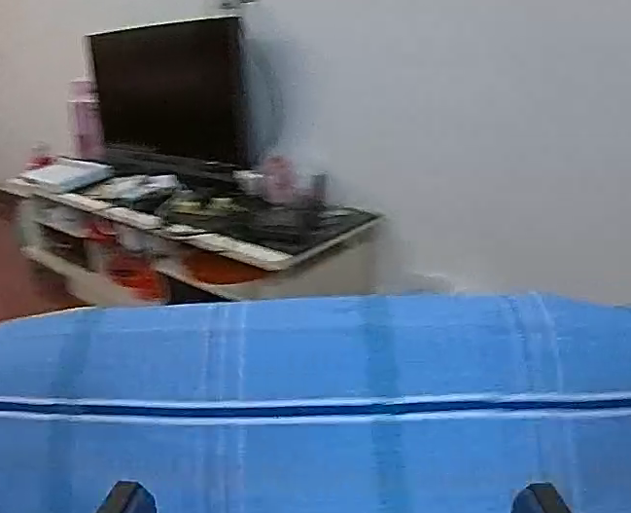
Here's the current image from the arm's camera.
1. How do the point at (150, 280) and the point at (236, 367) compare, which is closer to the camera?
The point at (236, 367)
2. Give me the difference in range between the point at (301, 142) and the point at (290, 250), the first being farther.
0.32 m
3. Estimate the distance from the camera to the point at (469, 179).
1.42 m
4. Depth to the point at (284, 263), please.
1.37 m
